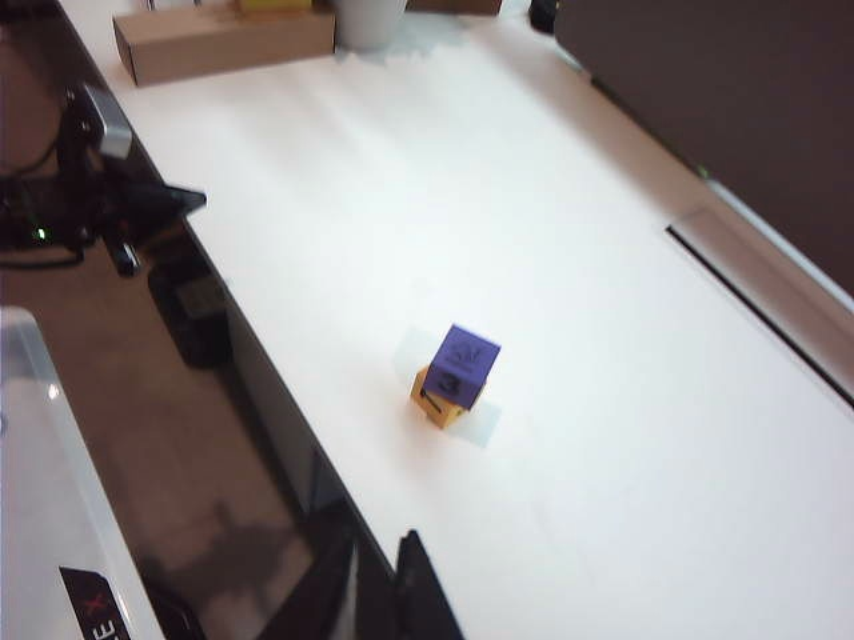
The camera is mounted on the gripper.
Work out how far the gripper fingertips are from the purple number block at 458,372.
(a) 44 centimetres
(b) 29 centimetres
(c) 20 centimetres
(d) 13 centimetres

a

